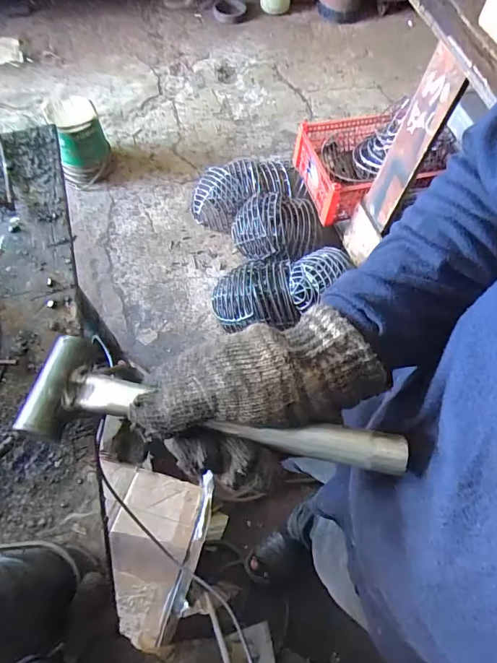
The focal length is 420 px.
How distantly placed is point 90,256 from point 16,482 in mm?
1216

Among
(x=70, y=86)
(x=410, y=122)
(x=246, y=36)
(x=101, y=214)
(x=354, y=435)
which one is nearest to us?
(x=354, y=435)

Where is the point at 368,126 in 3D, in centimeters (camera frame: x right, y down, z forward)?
(39.9, -68.3, 139.2)

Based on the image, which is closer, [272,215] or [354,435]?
[354,435]

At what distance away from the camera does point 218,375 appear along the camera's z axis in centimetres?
23.7

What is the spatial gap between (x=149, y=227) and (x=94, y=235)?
0.622 ft

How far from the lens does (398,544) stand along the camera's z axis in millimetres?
258

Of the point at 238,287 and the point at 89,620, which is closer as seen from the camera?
the point at 89,620

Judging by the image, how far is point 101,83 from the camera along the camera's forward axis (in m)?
1.728

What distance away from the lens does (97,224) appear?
57.78 inches

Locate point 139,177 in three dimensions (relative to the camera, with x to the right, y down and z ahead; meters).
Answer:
(-0.406, -0.576, 1.560)

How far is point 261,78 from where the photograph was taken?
1876 mm

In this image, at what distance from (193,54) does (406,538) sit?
2141mm

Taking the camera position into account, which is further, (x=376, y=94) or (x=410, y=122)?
(x=376, y=94)

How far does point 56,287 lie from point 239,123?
1605mm

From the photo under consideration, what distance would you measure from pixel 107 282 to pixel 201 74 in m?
1.093

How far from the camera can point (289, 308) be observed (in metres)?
1.240

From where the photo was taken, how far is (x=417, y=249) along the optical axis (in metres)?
0.281

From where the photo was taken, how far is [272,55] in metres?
1.937

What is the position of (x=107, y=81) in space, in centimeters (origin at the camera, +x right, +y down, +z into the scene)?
(-58.8, -104.2, 173.9)

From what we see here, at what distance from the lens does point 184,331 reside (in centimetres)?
133.9

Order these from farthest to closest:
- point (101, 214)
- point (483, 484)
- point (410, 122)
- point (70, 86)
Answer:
point (70, 86) > point (101, 214) > point (410, 122) > point (483, 484)

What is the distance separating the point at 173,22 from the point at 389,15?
1063 mm
